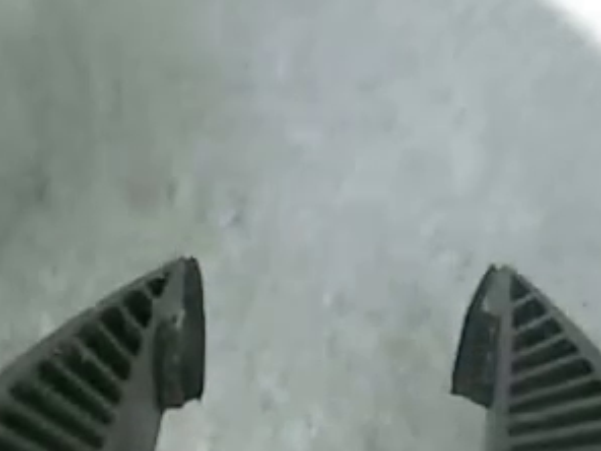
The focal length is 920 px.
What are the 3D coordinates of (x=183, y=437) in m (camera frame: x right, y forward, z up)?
(-0.045, 0.366, -0.082)

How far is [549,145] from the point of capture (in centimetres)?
46.0

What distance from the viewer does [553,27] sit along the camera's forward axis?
0.485 m

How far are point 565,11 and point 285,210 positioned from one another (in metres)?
0.199

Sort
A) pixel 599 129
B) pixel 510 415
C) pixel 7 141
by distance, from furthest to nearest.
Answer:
1. pixel 599 129
2. pixel 7 141
3. pixel 510 415

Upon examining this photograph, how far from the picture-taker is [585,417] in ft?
0.338

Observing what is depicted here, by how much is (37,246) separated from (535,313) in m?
0.282

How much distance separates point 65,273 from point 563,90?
265mm

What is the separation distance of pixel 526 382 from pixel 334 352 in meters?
0.288

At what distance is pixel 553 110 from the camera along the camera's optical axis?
467 millimetres

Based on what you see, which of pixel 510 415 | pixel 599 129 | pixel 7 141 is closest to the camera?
pixel 510 415

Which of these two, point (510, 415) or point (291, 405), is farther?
point (291, 405)

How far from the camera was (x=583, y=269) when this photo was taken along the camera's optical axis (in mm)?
443

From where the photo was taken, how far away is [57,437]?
0.315ft

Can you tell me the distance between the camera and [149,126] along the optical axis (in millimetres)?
400

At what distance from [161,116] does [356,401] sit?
147 mm

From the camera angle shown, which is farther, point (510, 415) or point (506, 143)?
point (506, 143)

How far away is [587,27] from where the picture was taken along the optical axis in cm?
49.1

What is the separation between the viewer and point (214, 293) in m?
0.387

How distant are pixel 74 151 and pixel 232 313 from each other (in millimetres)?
96

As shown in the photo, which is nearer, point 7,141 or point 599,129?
point 7,141

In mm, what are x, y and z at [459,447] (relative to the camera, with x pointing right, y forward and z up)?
(65, 399, -91)

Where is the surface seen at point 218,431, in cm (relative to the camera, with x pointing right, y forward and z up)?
(-3.2, 37.1, -8.0)
